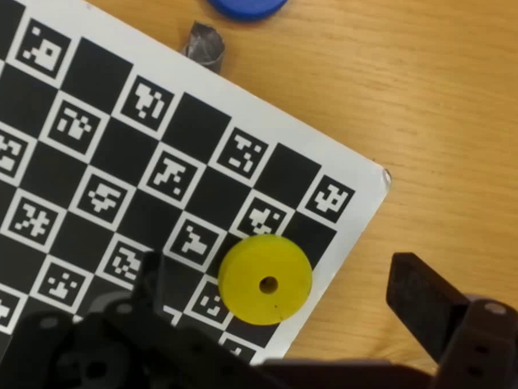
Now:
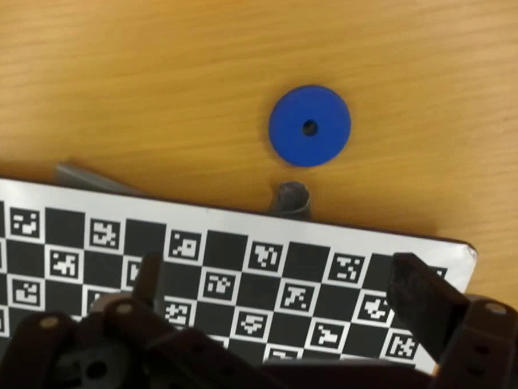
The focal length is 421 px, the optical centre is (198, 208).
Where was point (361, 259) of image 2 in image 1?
[263, 146]
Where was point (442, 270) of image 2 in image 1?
[351, 192]
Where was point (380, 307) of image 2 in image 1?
[267, 222]
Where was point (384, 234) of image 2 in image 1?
[296, 120]
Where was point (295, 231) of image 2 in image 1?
[195, 80]
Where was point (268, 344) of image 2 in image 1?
[118, 235]
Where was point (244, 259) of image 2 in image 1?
[119, 98]
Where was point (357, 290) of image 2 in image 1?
[247, 188]
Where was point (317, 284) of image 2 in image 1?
[202, 165]
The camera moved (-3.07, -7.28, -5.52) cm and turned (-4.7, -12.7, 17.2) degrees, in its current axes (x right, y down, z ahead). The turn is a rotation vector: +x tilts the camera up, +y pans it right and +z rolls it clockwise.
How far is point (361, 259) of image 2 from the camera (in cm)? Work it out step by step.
In image 1: (263, 146)
Lens distortion: small
Without the rotation = (263, 146) rotated by (4.7, 12.7, -17.2) degrees = (335, 74)
Shift in y = 74 − 259 = -185 px
Pixels from centre = 74 − 208 = -134 px
Depth = (focal length × move down − pixels from centre × move ahead) ÷ shift = (421 × (-7.28) − (-134) × (-5.52)) ÷ (-185) = (-3064.88 − 739.68) ÷ (-185) = -3804.56 ÷ (-185) = 20.6 cm
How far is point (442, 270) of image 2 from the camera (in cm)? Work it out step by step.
In image 1: (351, 192)
Lens distortion: small
Without the rotation = (351, 192) rotated by (4.7, 12.7, -17.2) degrees = (450, 88)
Shift in y = 88 − 270 = -182 px
Pixels from centre = 88 − 208 = -120 px
Depth = (focal length × move down − pixels from centre × move ahead) ÷ shift = (421 × (-7.28) − (-120) × (-5.52)) ÷ (-182) = (-3064.88 − 662.4) ÷ (-182) = -3727.28 ÷ (-182) = 20.5 cm
